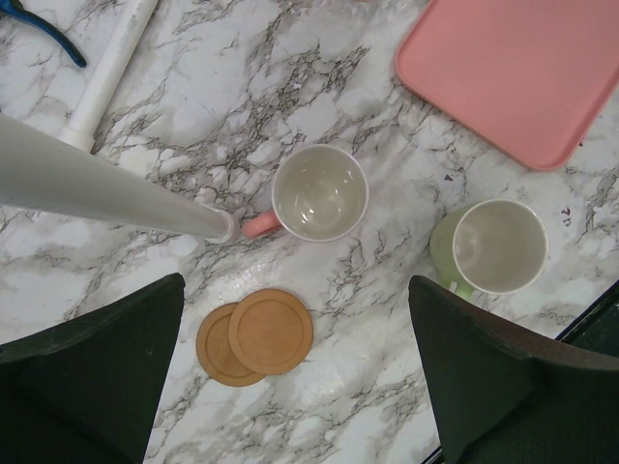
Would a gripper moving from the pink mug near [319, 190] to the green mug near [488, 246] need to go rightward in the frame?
yes
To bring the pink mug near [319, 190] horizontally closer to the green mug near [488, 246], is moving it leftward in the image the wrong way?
yes
